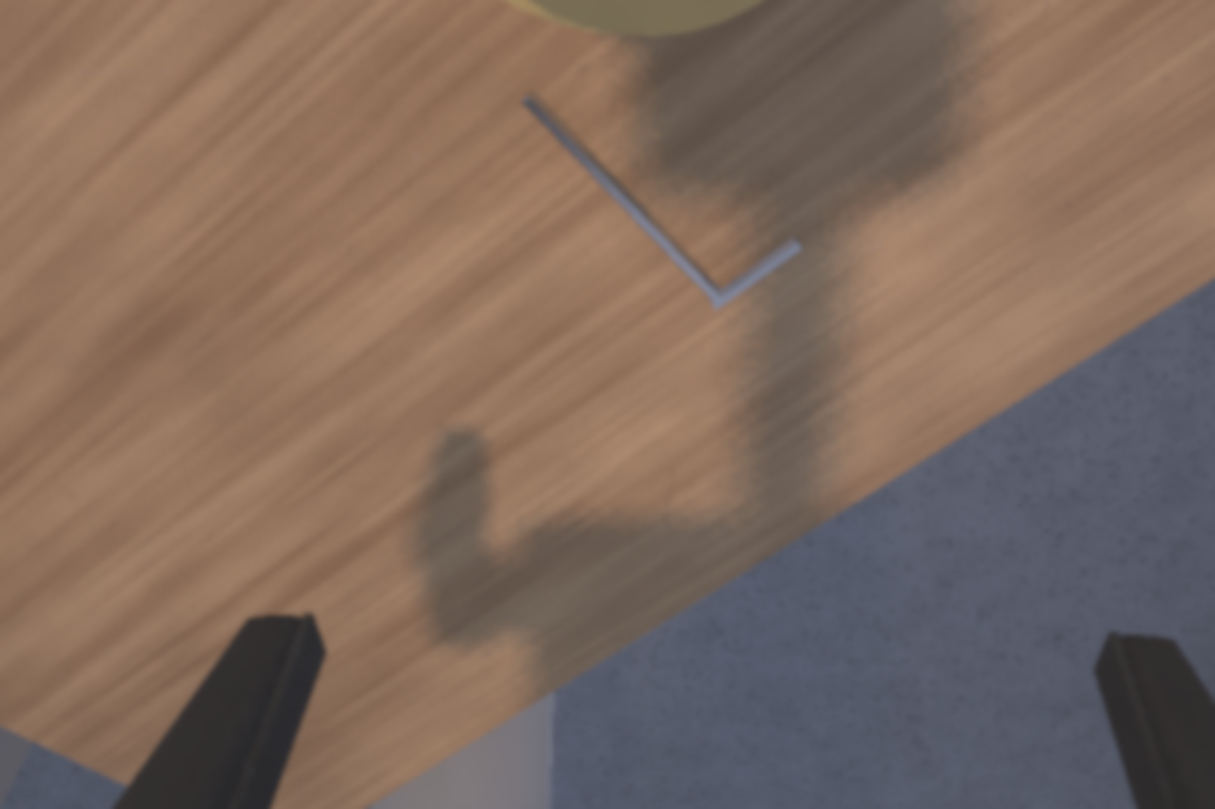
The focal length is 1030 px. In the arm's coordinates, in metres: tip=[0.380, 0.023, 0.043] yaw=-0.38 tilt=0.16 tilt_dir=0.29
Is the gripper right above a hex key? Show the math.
Hex key: at (646, 218)
Spot straight below the gripper: (659, 257)
Gap right in the picture ≈ -0.003 m
Gap up in the picture ≈ 0.010 m
Picture right, in the arm's axes = (cos(yaw), sin(yaw)) = (cos(-0.38), sin(-0.38)) = (0.929, -0.371)
Picture up, in the arm's axes = (-sin(yaw), cos(yaw)) = (0.371, 0.929)
Move = gap right × picture right + gap up × picture up = -0.003 × (0.929, -0.371) + 0.010 × (0.371, 0.929) = (0.001, 0.010) m
New position = tip + move = (0.380, 0.023) + (0.001, 0.010) = (0.381, 0.033) m
Length of the move = √(0.001² + 0.010²) = 0.010 m
Lined up (within 0.02 m)? 0.010 < 0.02, so yes
